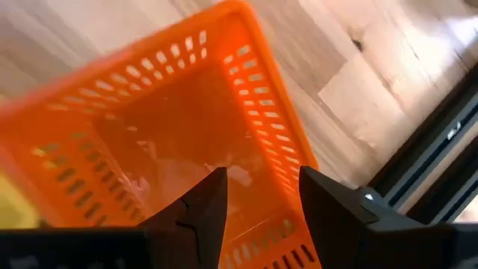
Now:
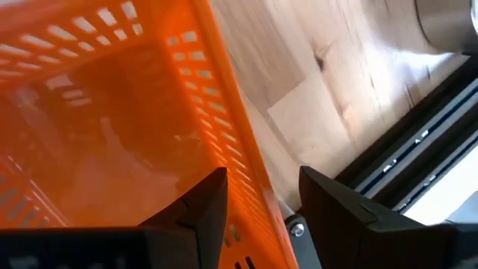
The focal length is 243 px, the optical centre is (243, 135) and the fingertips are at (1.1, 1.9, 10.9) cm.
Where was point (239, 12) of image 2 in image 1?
[280, 15]
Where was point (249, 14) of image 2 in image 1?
[288, 16]
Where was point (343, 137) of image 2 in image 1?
[396, 110]
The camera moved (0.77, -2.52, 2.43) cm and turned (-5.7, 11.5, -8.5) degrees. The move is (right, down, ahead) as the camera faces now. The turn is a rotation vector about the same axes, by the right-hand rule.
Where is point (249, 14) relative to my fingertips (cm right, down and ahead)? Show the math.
Same point in image 1: (288, 16)
Lens distortion: small
Without the rotation = (288, 16) rotated by (5.7, -11.5, 8.5) degrees = (259, -7)
Shift in y = -7 - 14 = -21 px
Pixels from centre = -7 - 135 = -142 px
Depth = (focal length * move down - pixels from centre * move ahead) / shift = (243 * (-2.52) - (-142) * 2.43) / (-21) = (-612.36 - (-345.06)) / (-21) = -267.3 / (-21) = 12.7 cm
Right of the camera = (x - centre x) * depth / focal length = (249 - 243) * 12.7 / 243 = 0.3 cm
Down from the camera = (y - centre y) * depth / focal length = (14 - 135) * 12.7 / 243 = -6.3 cm
From the fingertips = (right, down, depth) - fingertips = (0.3, -6.3, 12.7) - (1.1, 1.9, 10.9) = (-0.8, -8.2, 1.8) cm
Between the fingers? no
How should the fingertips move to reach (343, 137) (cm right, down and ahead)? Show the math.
Same point in image 1: (396, 110)
Lens distortion: small
Without the rotation = (396, 110) rotated by (5.7, -11.5, 8.5) degrees = (340, 107)
Shift in y = 107 - 137 = -30 px
Pixels from centre = 107 - 135 = -28 px
Depth = (focal length * move down - pixels from centre * move ahead) / shift = (243 * (-2.52) - (-28) * 2.43) / (-30) = (-612.36 - (-68.04)) / (-30) = -544.32 / (-30) = 18.1 cm
Right of the camera = (x - centre x) * depth / focal length = (343 - 243) * 18.1 / 243 = 7.4 cm
Down from the camera = (y - centre y) * depth / focal length = (137 - 135) * 18.1 / 243 = 0.1 cm
From the fingertips = (right, down, depth) - fingertips = (7.4, 0.1, 18.1) - (1.1, 1.9, 10.9) = (6.3, -1.8, 7.2) cm
Between the fingers? no
